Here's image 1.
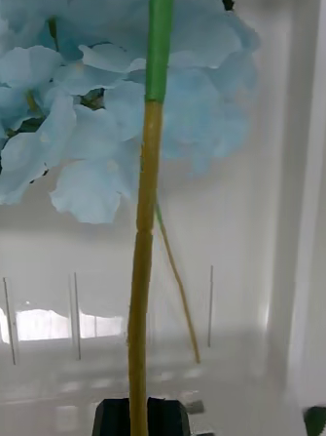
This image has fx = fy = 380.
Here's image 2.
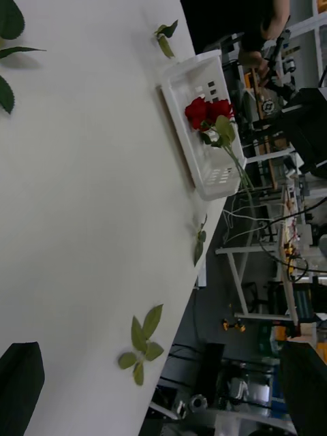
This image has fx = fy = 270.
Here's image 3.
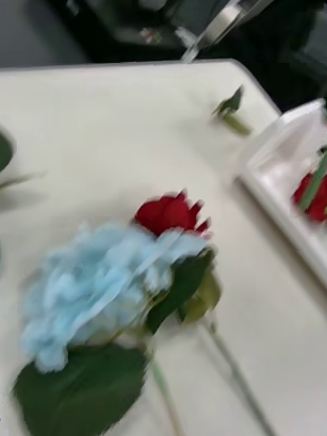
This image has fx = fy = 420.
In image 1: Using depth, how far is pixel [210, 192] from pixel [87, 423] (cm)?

about 19.7 centimetres

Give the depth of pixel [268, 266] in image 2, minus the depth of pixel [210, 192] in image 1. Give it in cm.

456.3 centimetres

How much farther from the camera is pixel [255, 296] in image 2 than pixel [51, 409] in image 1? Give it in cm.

365.9 centimetres

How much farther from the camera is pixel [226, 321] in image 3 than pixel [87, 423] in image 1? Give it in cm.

18.3 centimetres

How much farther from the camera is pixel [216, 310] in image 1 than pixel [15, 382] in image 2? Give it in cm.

24.5 centimetres

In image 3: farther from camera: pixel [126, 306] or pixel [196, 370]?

pixel [196, 370]

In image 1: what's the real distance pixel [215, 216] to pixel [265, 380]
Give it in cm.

about 14.7 centimetres

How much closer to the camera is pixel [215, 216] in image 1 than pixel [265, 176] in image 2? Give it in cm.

420.7 centimetres

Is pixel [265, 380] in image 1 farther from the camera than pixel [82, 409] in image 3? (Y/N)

Y

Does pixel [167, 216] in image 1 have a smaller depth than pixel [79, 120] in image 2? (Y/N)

Y

